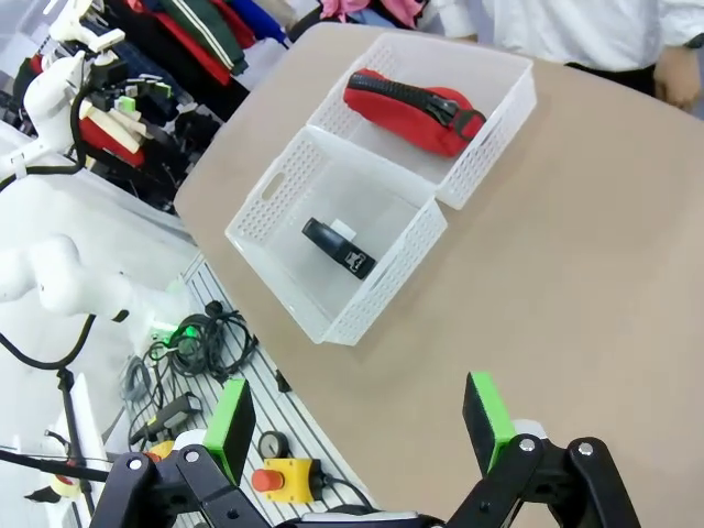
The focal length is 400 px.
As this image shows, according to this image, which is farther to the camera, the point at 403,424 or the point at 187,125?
the point at 187,125

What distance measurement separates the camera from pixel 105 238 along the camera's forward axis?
1696 mm

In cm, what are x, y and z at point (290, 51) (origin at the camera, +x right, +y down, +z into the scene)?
(-15.6, -56.2, 90.3)

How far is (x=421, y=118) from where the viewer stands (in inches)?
18.49

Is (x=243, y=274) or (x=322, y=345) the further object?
(x=243, y=274)

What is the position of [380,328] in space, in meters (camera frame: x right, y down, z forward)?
(0.033, 0.068, 0.483)

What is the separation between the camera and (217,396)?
799 mm

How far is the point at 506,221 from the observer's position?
0.440 metres

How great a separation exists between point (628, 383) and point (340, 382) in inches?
13.08

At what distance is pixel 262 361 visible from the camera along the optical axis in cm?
75.9

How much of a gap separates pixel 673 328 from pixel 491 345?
197mm

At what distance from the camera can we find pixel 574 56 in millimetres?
503

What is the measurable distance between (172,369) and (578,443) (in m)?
0.927

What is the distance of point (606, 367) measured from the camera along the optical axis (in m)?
0.325

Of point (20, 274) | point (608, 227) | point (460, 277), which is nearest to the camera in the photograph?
point (608, 227)

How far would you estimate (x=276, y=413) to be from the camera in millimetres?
698

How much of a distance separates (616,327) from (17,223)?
2045 mm

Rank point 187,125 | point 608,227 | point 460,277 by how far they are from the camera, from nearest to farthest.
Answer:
point 608,227 < point 460,277 < point 187,125

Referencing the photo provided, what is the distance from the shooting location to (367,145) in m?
0.610

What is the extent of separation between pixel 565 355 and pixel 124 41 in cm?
192.9

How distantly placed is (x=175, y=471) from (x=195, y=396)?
817mm

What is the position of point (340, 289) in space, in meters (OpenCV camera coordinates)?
(-0.016, 0.024, 0.538)

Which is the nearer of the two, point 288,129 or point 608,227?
point 608,227
